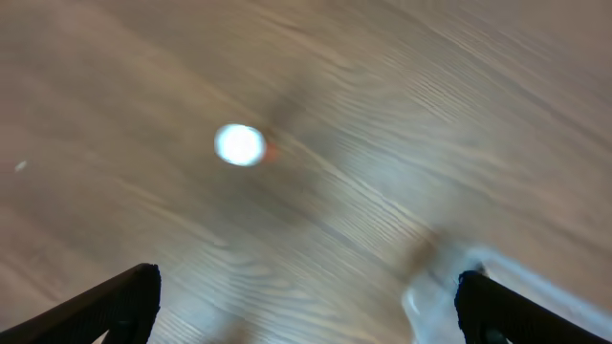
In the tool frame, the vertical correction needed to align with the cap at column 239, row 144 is 0.9 inches down.
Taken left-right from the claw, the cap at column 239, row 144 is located 2.3 inches left.
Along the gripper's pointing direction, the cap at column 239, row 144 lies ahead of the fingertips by 7.0 inches.
